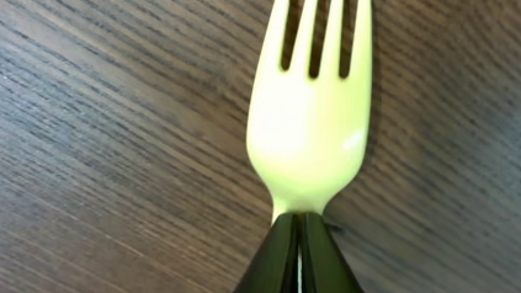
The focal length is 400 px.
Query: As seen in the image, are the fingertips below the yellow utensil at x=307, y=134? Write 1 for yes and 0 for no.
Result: 1
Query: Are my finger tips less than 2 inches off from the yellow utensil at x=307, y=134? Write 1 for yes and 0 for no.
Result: 1
